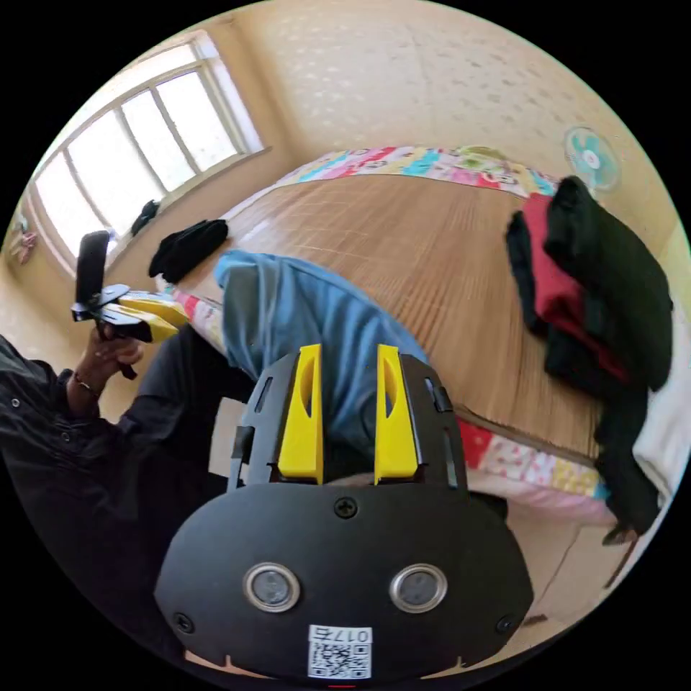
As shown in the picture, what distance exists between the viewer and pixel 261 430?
0.07 m

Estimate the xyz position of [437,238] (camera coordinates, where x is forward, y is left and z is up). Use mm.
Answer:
(323, -174, 216)

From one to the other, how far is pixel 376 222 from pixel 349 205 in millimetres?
153

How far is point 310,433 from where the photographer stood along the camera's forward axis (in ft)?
0.23

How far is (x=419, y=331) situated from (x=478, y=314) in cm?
8.7

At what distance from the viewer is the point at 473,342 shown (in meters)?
0.21

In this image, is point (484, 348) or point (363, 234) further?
point (363, 234)

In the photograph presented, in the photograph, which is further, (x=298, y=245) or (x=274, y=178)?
(x=274, y=178)

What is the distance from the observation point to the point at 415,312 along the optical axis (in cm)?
25.3

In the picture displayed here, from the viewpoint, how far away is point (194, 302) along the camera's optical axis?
409 millimetres

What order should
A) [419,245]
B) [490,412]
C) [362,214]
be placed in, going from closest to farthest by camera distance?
[490,412] → [419,245] → [362,214]

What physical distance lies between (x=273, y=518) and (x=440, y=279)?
1.052ft

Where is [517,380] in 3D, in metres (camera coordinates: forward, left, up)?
(0.180, -0.197, -0.031)

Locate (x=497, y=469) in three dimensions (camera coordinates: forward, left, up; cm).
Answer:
(15.3, -15.7, -12.1)

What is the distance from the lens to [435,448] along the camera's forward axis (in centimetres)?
6.4

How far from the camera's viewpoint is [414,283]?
27.9cm

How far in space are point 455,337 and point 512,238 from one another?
0.25m

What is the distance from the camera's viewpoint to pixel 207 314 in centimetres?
36.9

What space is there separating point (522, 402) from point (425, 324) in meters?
0.15

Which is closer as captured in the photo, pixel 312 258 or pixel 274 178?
pixel 312 258

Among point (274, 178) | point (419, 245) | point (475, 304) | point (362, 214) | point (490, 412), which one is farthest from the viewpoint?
point (274, 178)

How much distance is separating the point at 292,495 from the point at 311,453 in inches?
0.73

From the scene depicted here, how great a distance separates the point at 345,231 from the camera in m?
0.40
